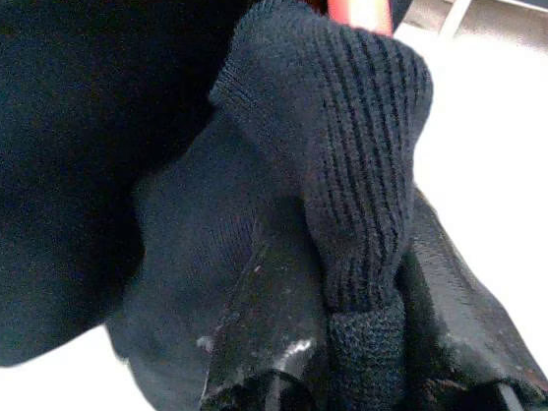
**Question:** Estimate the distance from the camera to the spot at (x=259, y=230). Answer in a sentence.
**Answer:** That's 2.8 inches.

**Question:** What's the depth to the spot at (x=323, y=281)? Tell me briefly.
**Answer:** 2.5 inches or so.

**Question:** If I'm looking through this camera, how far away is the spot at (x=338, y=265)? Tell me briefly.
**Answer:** Roughly 2.4 inches.

